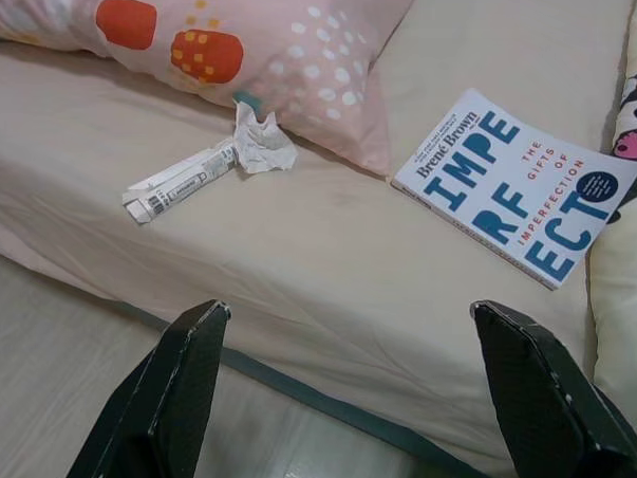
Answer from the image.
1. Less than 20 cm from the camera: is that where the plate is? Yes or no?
The camera can't see the plate from here.
2. Guess how far the point at (513, 333) is from the lens. Reply in plain English.
From the viewpoint of this photo, the point at (513, 333) is 9 cm away.
3. Where in the image do you see the paper, and how far from the camera (in cm)?
(207, 166), 45 cm
4. Ranking the point at (66, 390) and the point at (228, 55) by distance from the camera, which comes out farther? Reply in plain English.
Of the point at (66, 390) and the point at (228, 55), the camera is farther from the point at (66, 390).
